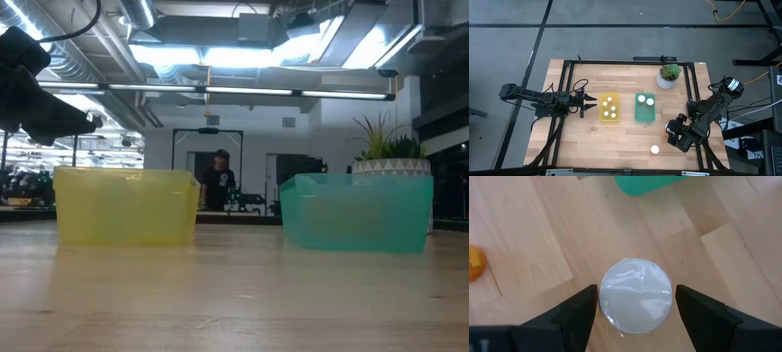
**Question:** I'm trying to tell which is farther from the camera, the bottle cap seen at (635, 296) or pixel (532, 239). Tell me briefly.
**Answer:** It would be pixel (532, 239).

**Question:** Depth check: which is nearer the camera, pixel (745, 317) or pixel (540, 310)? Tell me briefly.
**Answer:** Pretty sure it's pixel (745, 317).

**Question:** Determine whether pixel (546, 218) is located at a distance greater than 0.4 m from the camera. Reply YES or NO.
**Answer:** NO

